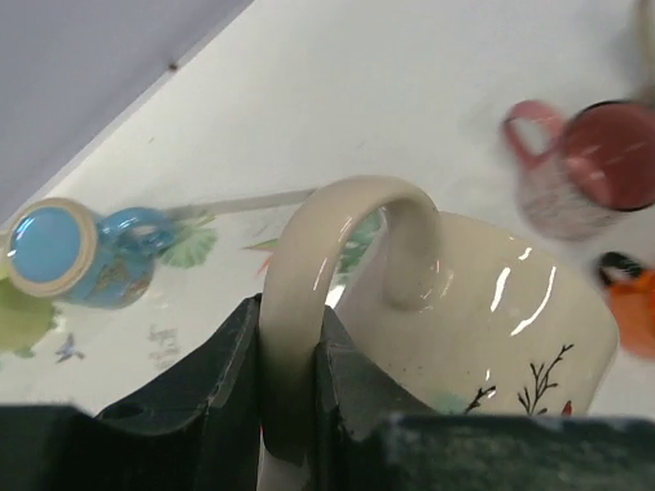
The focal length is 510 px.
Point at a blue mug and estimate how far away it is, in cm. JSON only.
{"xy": [78, 255], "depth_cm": 40.8}
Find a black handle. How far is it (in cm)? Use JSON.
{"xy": [612, 264], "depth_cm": 40.6}
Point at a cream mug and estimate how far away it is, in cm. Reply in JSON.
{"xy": [480, 323], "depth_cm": 16.4}
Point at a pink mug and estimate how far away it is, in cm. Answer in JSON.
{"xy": [610, 161], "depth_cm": 44.3}
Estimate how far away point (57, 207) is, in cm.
41.7
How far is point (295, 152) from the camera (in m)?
0.53
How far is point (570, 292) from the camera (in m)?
0.16
